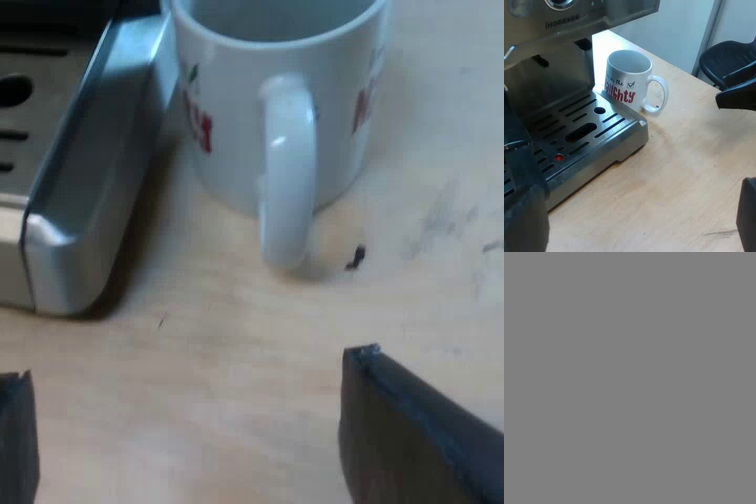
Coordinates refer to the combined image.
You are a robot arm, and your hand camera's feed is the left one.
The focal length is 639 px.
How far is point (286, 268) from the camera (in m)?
0.25
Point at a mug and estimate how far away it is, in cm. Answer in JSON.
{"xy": [284, 96], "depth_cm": 21.7}
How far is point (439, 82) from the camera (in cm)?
32.3
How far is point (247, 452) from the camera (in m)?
0.24
